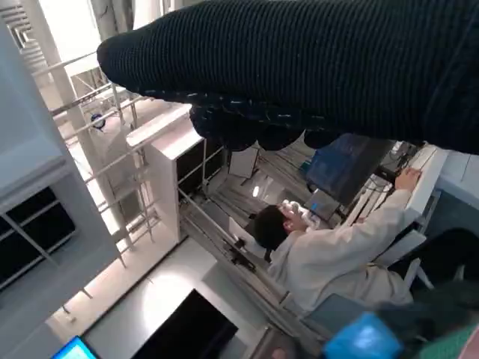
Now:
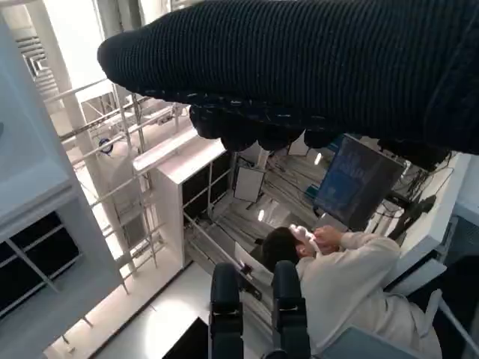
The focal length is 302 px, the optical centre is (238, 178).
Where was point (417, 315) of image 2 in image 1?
[396, 282]
